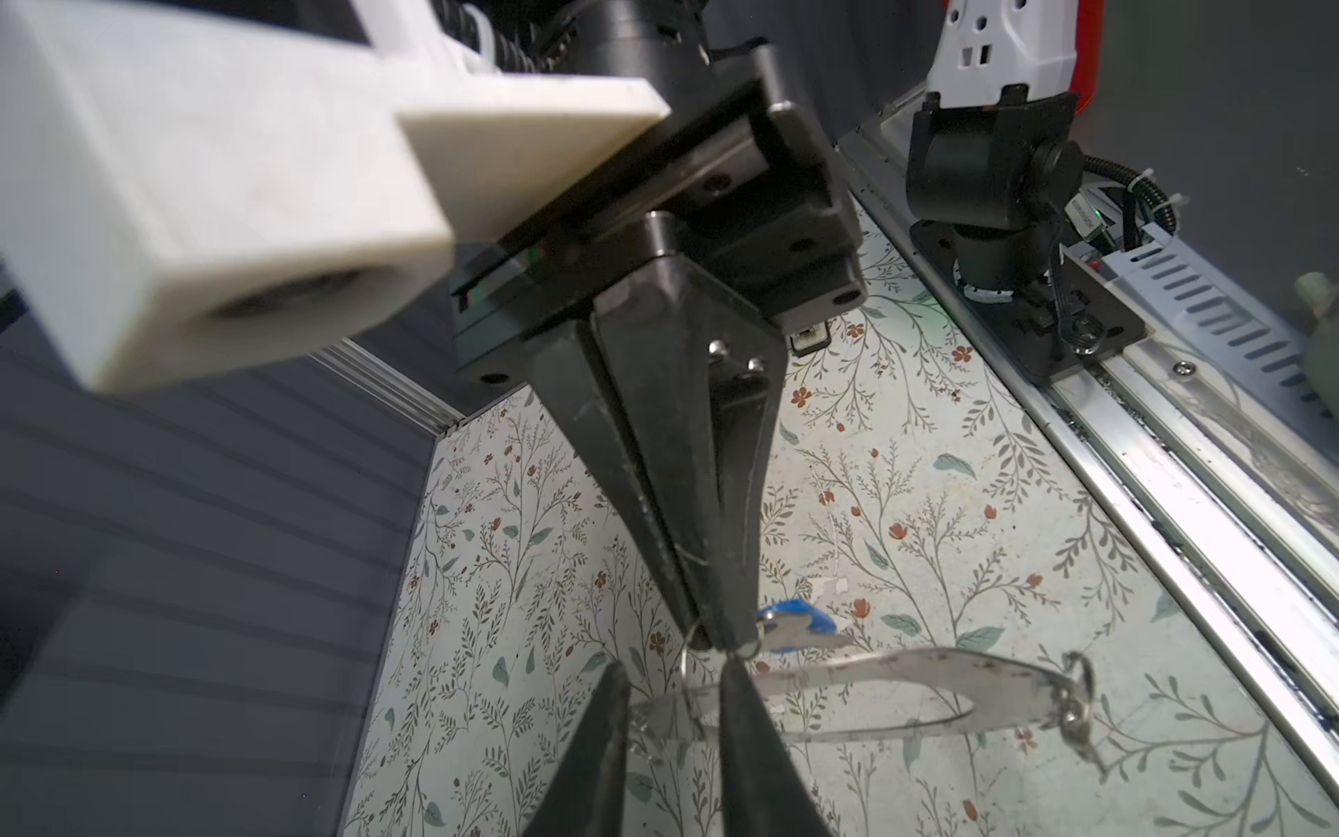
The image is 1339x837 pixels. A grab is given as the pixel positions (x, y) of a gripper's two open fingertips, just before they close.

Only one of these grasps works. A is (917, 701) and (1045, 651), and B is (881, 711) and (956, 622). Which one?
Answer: B

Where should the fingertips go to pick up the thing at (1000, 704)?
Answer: [[942, 611], [1022, 757]]

